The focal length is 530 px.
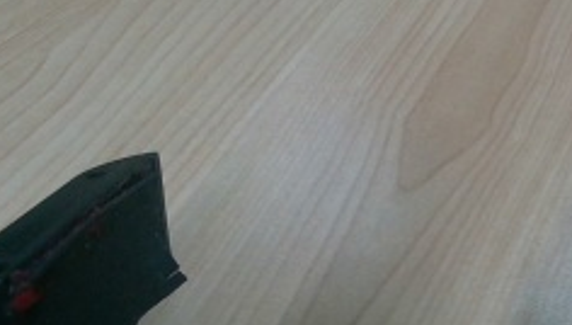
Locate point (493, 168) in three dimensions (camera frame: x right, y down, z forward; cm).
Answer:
(5.7, 0.2, 13.8)

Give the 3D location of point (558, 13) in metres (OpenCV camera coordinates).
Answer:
(0.094, -0.051, 0.169)

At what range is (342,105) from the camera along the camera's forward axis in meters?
0.16

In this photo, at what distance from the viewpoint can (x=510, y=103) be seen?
0.493 feet

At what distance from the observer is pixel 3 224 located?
15.4cm

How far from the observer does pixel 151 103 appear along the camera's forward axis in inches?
6.77

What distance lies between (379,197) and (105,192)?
7.8 cm

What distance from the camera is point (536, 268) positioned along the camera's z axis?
0.396 feet

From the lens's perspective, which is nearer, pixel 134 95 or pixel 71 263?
pixel 71 263

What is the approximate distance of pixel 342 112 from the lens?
158mm

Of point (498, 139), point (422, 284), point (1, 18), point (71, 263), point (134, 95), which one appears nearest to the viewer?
point (71, 263)

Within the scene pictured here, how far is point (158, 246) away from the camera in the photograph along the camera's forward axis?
0.296 feet

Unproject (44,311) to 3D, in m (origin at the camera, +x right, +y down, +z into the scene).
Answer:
(-0.028, 0.017, 0.066)

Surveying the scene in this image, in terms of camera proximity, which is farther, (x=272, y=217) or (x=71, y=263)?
(x=272, y=217)

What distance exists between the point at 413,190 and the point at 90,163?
0.09m

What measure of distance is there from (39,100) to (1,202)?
3.7 centimetres

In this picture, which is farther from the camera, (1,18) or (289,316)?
(1,18)

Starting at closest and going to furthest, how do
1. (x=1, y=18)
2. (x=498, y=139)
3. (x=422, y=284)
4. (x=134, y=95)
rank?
(x=422, y=284), (x=498, y=139), (x=134, y=95), (x=1, y=18)

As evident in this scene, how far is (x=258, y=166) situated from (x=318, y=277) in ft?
0.13

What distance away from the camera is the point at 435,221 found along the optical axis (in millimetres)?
132

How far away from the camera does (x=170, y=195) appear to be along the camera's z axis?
15.1 centimetres

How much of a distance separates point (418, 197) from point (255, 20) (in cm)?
9.0

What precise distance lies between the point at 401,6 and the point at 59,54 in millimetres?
118
